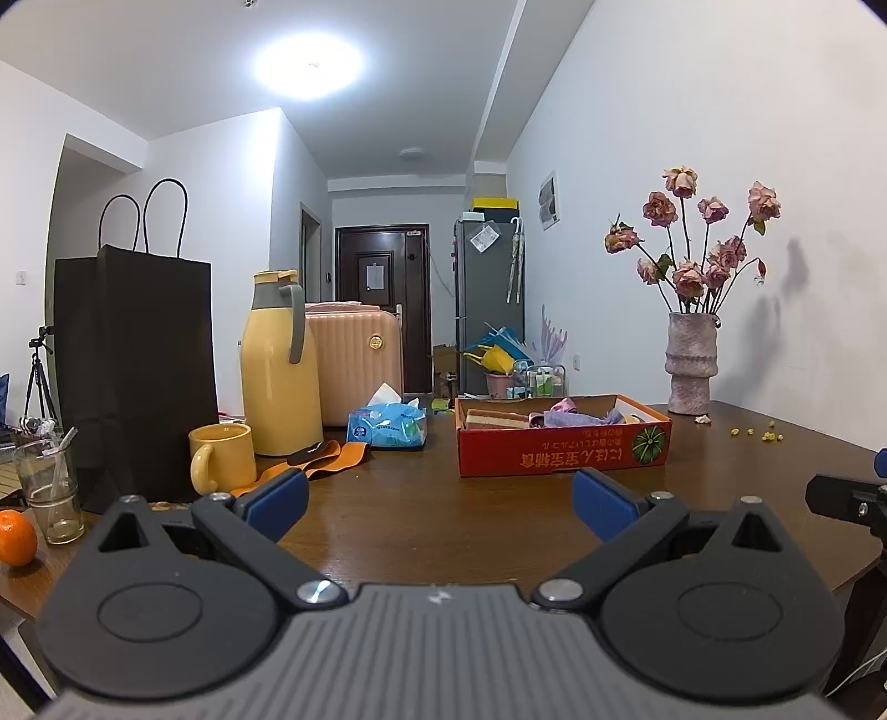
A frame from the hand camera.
1. ok so the yellow mug and the orange strap, which one is further away from the camera in this shot
the orange strap
2. Which is at a greater distance from the camera, the yellow thermos jug or the dark wooden bench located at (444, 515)?
the yellow thermos jug
3. In this image, is the blue tissue pack narrower than 6 centimetres? Answer yes or no.
no
4. I'd like the real length of the blue tissue pack, please.
13.4 centimetres
